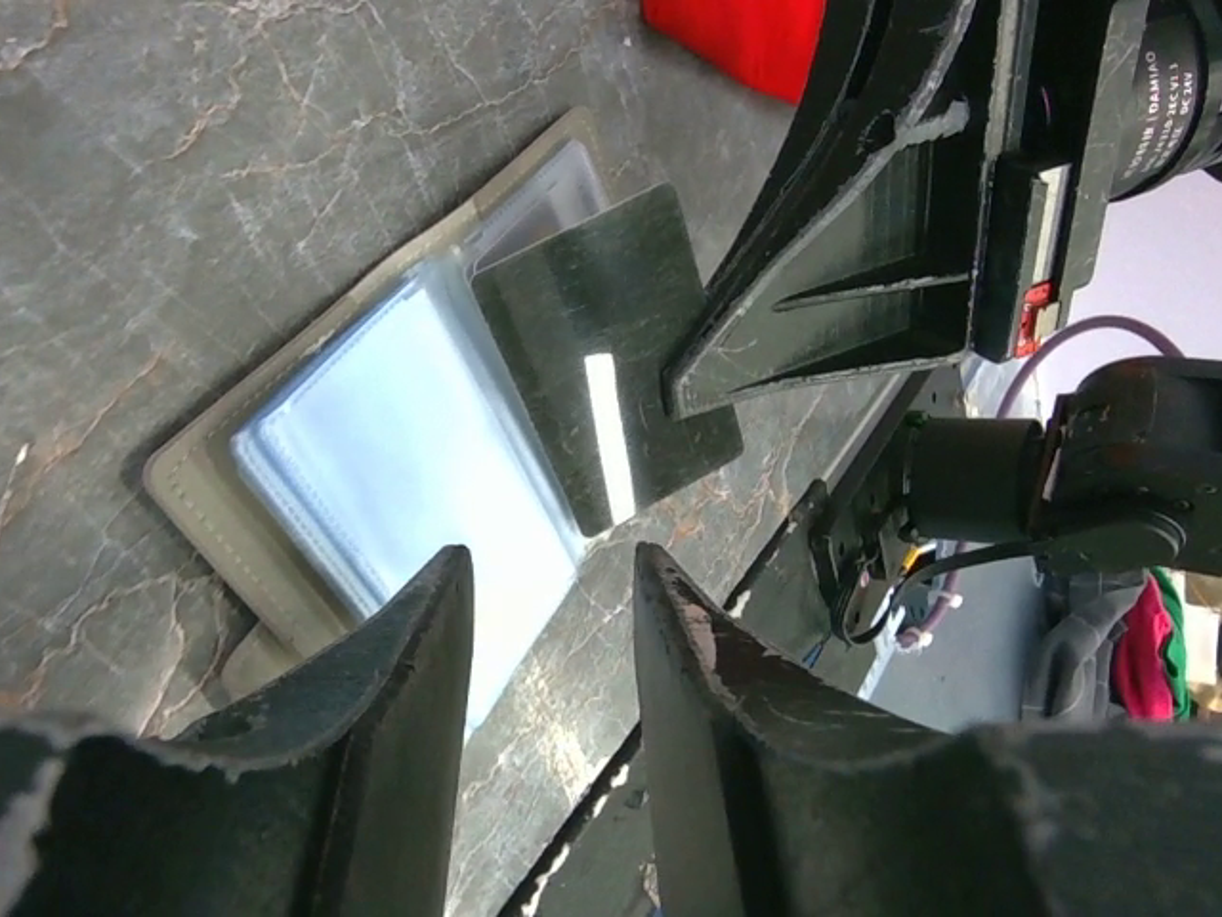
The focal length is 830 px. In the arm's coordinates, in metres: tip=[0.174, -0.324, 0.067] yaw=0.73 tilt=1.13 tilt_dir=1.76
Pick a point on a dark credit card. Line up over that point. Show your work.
Dark credit card: pixel (608, 354)
Going straight down, the gripper lands at: (389, 546)
Error right in the picture ≈ 0.053 m
Error up in the picture ≈ 0.045 m
Picture right, in the arm's axes = (cos(yaw), sin(yaw)) = (cos(0.73), sin(0.73)) = (0.745, 0.667)
Picture up, in the arm's axes = (-sin(yaw), cos(yaw)) = (-0.667, 0.745)
Move = error right × picture right + error up × picture up = 0.053 × (0.745, 0.667) + 0.045 × (-0.667, 0.745) = (0.009, 0.069) m
Target = tip + move = (0.174, -0.324) + (0.009, 0.069) = (0.183, -0.255) m
Distance to move = √(0.009² + 0.069²) = 0.070 m
Already lined up (within 0.02 m)? 0.070 ≥ 0.02, so no
